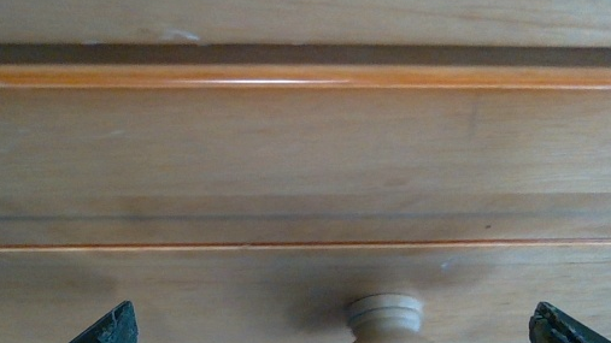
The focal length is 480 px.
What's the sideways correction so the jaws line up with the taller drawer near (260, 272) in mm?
left: 13 mm

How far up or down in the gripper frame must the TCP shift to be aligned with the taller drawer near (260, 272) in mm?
up: 8 mm

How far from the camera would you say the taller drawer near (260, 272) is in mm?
about 100 mm

